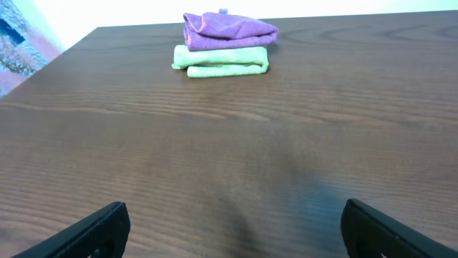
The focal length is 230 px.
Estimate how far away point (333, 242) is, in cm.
20.3
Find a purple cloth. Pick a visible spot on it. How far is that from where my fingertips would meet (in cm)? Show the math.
Where the fingertips would meet: pixel (228, 211), depth ≈ 9.5 cm
Purple cloth: pixel (215, 31), depth ≈ 36.6 cm
Ahead = object depth - fingertip depth = 36.6 - 9.5 = 27.1 cm
Right of the fingertips ≈ -2.3 cm
Down from the fingertips ≈ -18.9 cm
Distance = √(ahead² + right² + down²) = √(27.1² + (-2.3)² + (-18.9)²) = 33.1 cm
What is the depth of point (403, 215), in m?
0.21
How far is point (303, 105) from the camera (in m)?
0.33
